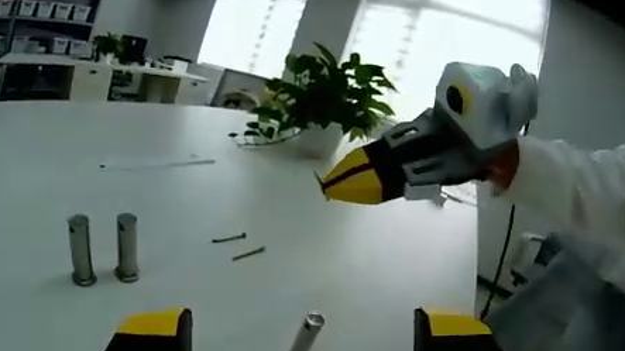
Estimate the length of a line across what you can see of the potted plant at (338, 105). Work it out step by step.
Real span ~ 40.7 cm
Edge pixels: (266, 86), (382, 118)
Span in pixels = sqrt((382 - 266)**2 + (118 - 86)**2) = 120 px
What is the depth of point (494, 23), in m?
1.887
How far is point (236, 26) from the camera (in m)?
3.590
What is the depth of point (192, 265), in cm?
30.5
